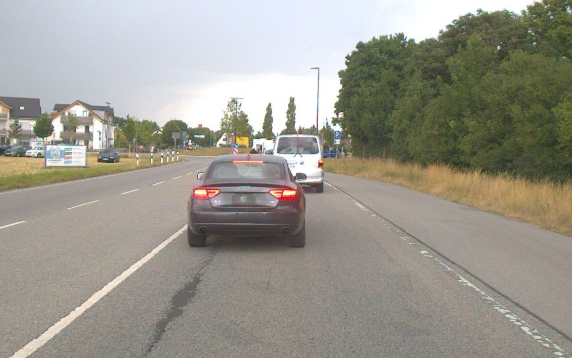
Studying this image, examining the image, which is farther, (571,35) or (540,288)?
(571,35)

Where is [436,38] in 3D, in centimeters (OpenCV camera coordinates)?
(1419, -1264, 6668)

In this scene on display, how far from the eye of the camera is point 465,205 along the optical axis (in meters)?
21.9

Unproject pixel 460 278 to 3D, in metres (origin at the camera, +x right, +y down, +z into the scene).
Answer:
(2.09, 1.13, 8.56)

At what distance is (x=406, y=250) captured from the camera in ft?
36.0

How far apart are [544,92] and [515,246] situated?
19.0m

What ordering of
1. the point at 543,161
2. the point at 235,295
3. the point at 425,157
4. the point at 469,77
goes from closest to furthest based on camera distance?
the point at 235,295 → the point at 543,161 → the point at 469,77 → the point at 425,157

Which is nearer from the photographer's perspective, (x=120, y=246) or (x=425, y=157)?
(x=120, y=246)

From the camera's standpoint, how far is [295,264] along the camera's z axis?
31.4 ft

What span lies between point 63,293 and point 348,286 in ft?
10.1

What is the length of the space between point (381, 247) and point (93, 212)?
8.38 metres

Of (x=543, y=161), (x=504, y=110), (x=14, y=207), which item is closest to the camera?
(x=14, y=207)

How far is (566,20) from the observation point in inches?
1559

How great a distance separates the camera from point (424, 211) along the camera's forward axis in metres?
18.7

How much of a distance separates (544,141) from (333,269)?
2300 centimetres

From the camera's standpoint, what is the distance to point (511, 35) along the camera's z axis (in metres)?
57.4

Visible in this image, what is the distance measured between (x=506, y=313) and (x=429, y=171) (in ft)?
94.3

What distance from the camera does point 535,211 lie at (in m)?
18.7

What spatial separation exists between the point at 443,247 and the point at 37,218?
8.96 meters

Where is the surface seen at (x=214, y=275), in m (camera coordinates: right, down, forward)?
(-0.86, 1.11, 8.68)

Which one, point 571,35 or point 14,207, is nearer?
point 14,207

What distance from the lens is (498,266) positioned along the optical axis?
957 centimetres

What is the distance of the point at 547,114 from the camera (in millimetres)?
28558
